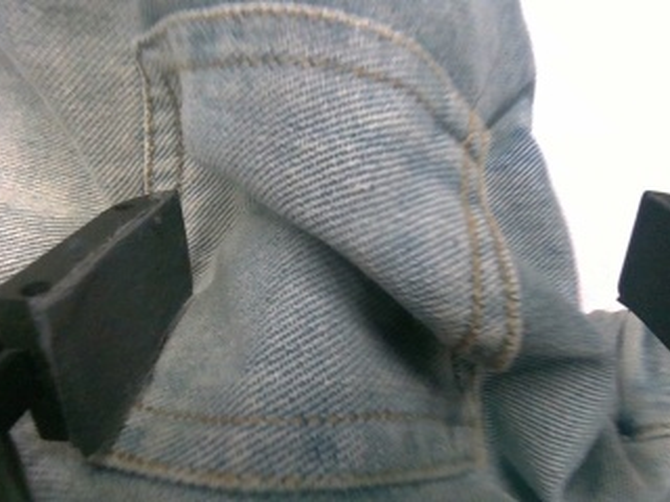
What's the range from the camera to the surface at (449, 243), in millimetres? 63 mm.
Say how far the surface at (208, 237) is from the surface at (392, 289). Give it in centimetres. 4 cm.
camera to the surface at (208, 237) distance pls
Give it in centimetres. 9 cm.
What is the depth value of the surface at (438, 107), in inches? 3 in.
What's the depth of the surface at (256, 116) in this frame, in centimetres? 7 cm.
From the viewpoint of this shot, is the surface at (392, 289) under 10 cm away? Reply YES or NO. YES.
